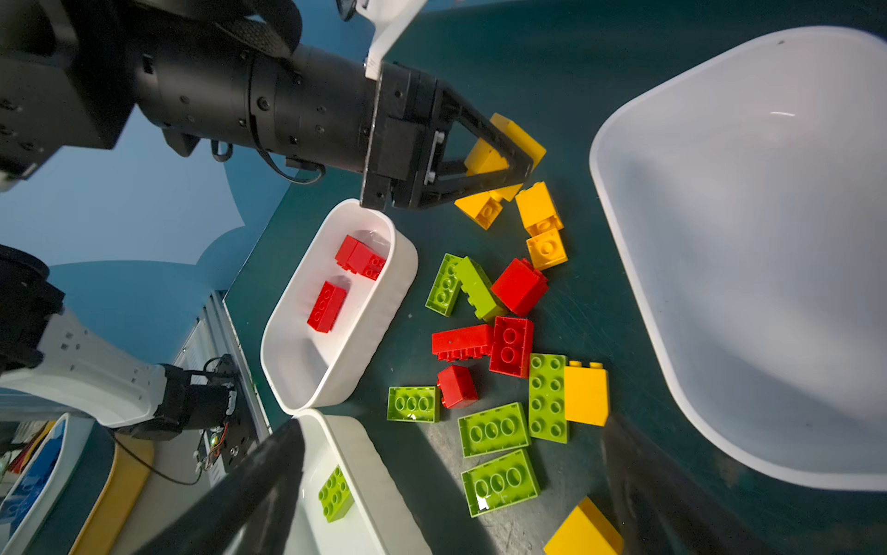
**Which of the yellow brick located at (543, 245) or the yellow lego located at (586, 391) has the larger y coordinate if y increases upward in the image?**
The yellow brick.

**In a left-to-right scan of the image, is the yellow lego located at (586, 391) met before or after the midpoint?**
After.

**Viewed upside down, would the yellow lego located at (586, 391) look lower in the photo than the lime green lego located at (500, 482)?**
Yes.

